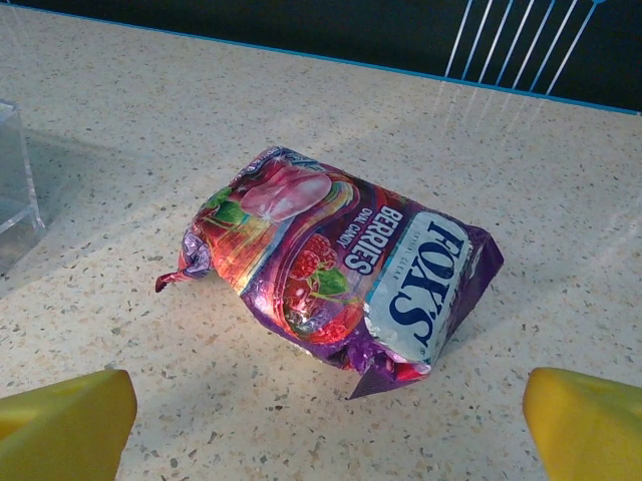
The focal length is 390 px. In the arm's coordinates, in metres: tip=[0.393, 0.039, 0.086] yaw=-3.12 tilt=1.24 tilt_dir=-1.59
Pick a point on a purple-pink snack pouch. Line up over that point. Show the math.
Purple-pink snack pouch: at (341, 271)
Going straight down, the gripper lands at: (305, 476)
Gap right in the image ≈ 0.009 m
Gap up in the image ≈ 0.059 m
Image right, in the arm's axes = (cos(yaw), sin(yaw)) = (cos(-3.12), sin(-3.12)) = (-1.000, -0.022)
Image up, in the arm's axes = (-sin(yaw), cos(yaw)) = (0.022, -1.000)
Move = gap right × image right + gap up × image up = 0.009 × (-1.000, -0.022) + 0.059 × (0.022, -1.000) = (-0.008, -0.059) m
Goal = tip + move = (0.393, 0.039) + (-0.008, -0.059) = (0.385, -0.020) m
Length of the move = √((-0.008)² + (-0.059)²) = 0.060 m
Lined up already (within 0.02 m)? 0.060 ≥ 0.02, so no
